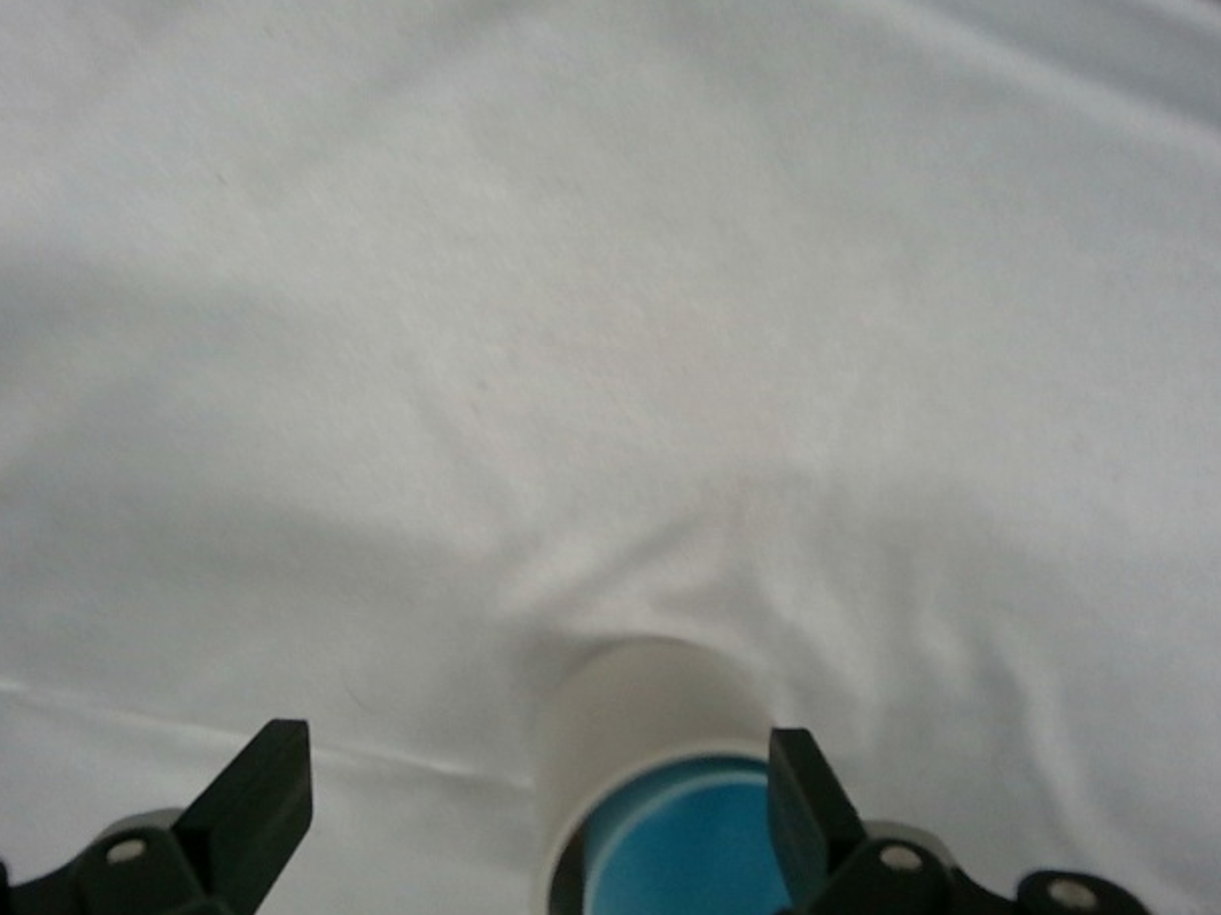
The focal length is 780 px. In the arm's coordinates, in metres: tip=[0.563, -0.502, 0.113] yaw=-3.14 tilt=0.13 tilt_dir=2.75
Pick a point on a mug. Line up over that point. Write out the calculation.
Mug: pixel (633, 712)
Where the gripper would land: (523, 601)
Offset right in the image ≈ 0.030 m
Offset up in the image ≈ -0.020 m
Image right, in the arm's axes = (cos(yaw), sin(yaw)) = (cos(-3.14), sin(-3.14)) = (-1.000, -0.002)
Image up, in the arm's axes = (-sin(yaw), cos(yaw)) = (0.002, -1.000)
Move = offset right × image right + offset up × image up = 0.030 × (-1.000, -0.002) + (-0.020) × (0.002, -1.000) = (-0.030, 0.020) m
New position = tip + move = (0.563, -0.502) + (-0.030, 0.020) = (0.533, -0.482) m
Length of the move = √((-0.030)² + 0.020²) = 0.036 m
Lined up to begin with (within 0.02 m)? 0.036 ≥ 0.02, so no
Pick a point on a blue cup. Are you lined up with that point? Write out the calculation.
Blue cup: pixel (684, 873)
Where the gripper would land: (523, 601)
Offset right in the image ≈ 0.034 m
Offset up in the image ≈ -0.041 m
Image right, in the arm's axes = (cos(yaw), sin(yaw)) = (cos(-3.14), sin(-3.14)) = (-1.000, -0.002)
Image up, in the arm's axes = (-sin(yaw), cos(yaw)) = (0.002, -1.000)
Move = offset right × image right + offset up × image up = 0.034 × (-1.000, -0.002) + (-0.041) × (0.002, -1.000) = (-0.034, 0.041) m
New position = tip + move = (0.563, -0.502) + (-0.034, 0.041) = (0.529, -0.461) m
Length of the move = √((-0.034)² + 0.041²) = 0.053 m
Lined up (within 0.02 m)? 0.053 ≥ 0.02, so no
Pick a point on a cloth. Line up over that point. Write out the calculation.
Cloth: pixel (545, 279)
Where the gripper would land: (523, 601)
Offset right in the image ≈ 0.009 m
Offset up in the image ≈ 0.111 m
Image right, in the arm's axes = (cos(yaw), sin(yaw)) = (cos(-3.14), sin(-3.14)) = (-1.000, -0.002)
Image up, in the arm's axes = (-sin(yaw), cos(yaw)) = (0.002, -1.000)
Move = offset right × image right + offset up × image up = 0.009 × (-1.000, -0.002) + 0.111 × (0.002, -1.000) = (-0.009, -0.111) m
New position = tip + move = (0.563, -0.502) + (-0.009, -0.111) = (0.554, -0.613) m
Length of the move = √((-0.009)² + (-0.111)²) = 0.111 m
Lined up to begin with (within 0.02 m)? 0.111 ≥ 0.02, so no
